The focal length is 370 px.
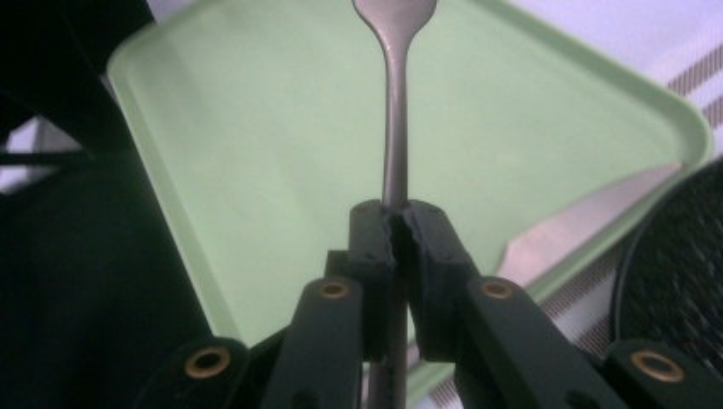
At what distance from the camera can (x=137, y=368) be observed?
209mm

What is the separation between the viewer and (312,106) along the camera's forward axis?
10.31 inches

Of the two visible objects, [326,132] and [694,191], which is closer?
[694,191]

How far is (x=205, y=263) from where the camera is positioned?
22.7 centimetres

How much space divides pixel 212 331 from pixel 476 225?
157mm

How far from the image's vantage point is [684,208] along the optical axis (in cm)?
15.9

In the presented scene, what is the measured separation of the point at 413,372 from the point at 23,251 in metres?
0.286

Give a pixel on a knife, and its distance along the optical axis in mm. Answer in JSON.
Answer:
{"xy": [578, 225], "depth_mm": 181}

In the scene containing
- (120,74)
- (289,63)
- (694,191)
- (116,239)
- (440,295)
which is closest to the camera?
(440,295)

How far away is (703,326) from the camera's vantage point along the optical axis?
0.481 ft

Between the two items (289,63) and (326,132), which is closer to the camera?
(326,132)

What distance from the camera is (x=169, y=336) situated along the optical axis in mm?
213

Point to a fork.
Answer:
(394, 103)

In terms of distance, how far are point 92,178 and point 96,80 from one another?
0.568 feet

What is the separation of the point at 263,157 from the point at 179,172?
0.214ft

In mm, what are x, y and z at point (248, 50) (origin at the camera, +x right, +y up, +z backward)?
(-93, 128, -306)

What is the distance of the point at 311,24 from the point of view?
0.301m

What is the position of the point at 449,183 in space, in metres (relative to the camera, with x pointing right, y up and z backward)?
(0.050, 0.012, -0.211)

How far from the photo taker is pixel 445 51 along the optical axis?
0.254 metres
